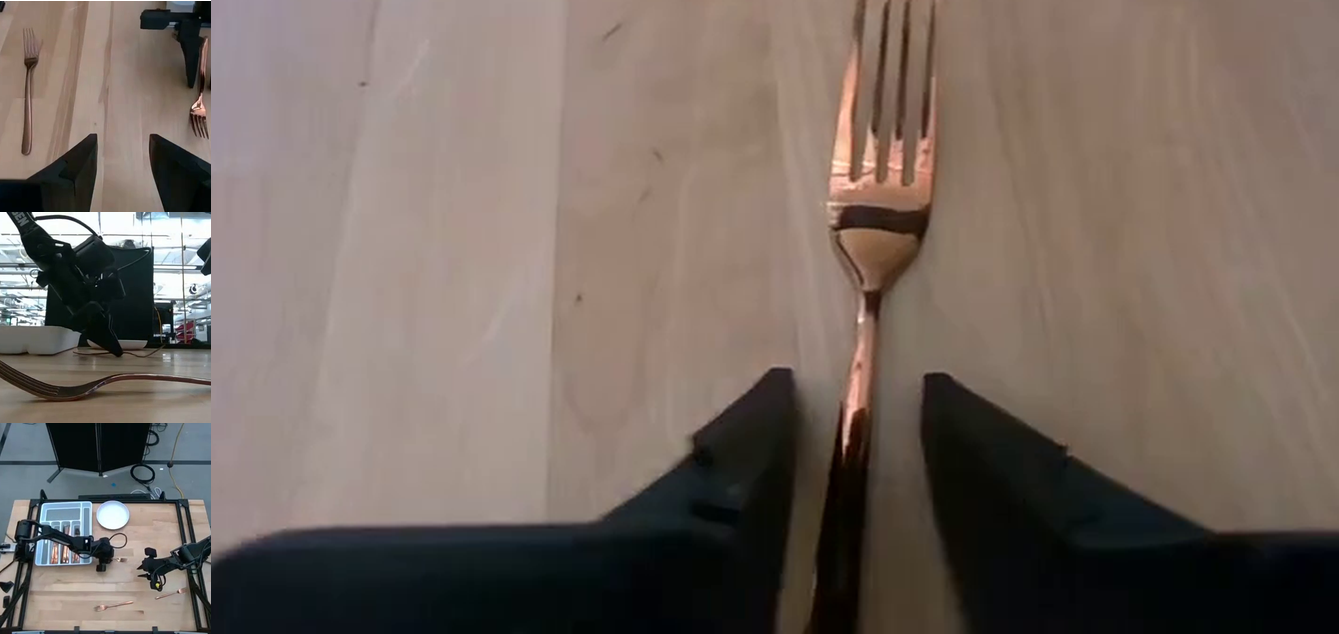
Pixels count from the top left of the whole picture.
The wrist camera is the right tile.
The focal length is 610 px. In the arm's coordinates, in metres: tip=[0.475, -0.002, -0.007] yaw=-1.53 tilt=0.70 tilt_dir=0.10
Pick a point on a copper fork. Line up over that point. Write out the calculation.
Copper fork: pixel (883, 201)
Spot straight below the gripper: (873, 408)
Error right in the image ≈ 0.002 m
Error up in the image ≈ 0.035 m
Image right, in the arm's axes = (cos(yaw), sin(yaw)) = (cos(-1.53), sin(-1.53)) = (0.041, -0.999)
Image up, in the arm's axes = (-sin(yaw), cos(yaw)) = (0.999, 0.041)
Move = error right × image right + error up × image up = 0.002 × (0.041, -0.999) + 0.035 × (0.999, 0.041) = (0.035, -0.001) m
New position = tip + move = (0.475, -0.002) + (0.035, -0.001) = (0.510, -0.003) m
Distance to move = √(0.035² + (-0.001)²) = 0.035 m
Lined up before moving (within 0.02 m)? 0.035 ≥ 0.02, so no
